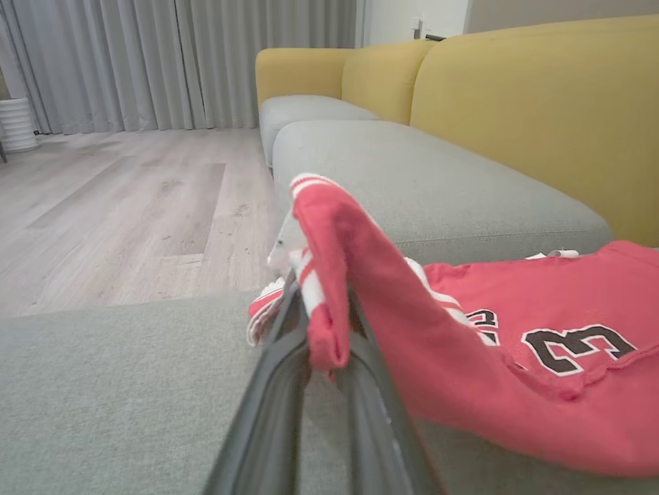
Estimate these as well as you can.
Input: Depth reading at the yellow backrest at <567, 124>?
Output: 737 mm.
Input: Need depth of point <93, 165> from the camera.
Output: 2032 mm.
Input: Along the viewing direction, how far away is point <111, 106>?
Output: 2985 mm.
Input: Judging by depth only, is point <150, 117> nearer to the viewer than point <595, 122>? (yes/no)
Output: No.
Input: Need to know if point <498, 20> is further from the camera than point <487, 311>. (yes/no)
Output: Yes.
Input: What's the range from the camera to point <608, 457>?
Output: 149 mm.
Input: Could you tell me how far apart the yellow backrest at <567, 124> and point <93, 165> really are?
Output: 2381 mm.
